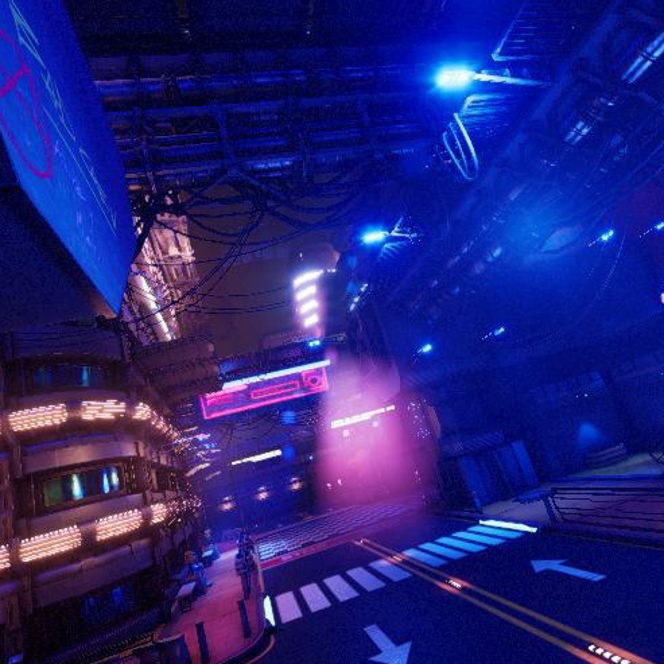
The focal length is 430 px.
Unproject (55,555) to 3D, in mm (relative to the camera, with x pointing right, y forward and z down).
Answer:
(-10128, 15401, 8222)

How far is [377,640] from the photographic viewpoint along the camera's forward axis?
35.6ft

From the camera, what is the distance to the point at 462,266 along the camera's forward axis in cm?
1840

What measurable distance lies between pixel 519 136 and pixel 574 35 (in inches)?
112

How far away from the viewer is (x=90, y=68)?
1421cm

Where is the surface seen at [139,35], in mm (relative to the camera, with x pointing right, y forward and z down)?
(-6281, 14209, -9624)

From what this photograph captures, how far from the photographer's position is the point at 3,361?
56.1ft

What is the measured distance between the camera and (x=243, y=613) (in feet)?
43.7

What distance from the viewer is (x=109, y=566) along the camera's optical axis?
1627 cm

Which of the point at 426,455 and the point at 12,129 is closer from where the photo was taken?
the point at 12,129

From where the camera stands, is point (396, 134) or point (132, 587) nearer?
point (396, 134)

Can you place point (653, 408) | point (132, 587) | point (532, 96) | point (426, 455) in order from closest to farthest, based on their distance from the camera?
1. point (532, 96)
2. point (132, 587)
3. point (653, 408)
4. point (426, 455)

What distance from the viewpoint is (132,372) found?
23.0 meters

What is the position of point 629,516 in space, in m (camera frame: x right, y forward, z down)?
(10.05, 14.56, 6.26)

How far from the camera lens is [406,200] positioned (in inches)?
1364

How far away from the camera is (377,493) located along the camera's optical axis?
45.0 metres

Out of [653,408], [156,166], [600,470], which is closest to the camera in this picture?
[156,166]

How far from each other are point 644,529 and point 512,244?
1062 cm

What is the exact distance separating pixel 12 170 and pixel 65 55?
480 centimetres

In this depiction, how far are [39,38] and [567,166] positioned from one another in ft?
47.7

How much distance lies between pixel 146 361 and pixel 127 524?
392 inches

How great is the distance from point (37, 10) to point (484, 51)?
17.2 metres
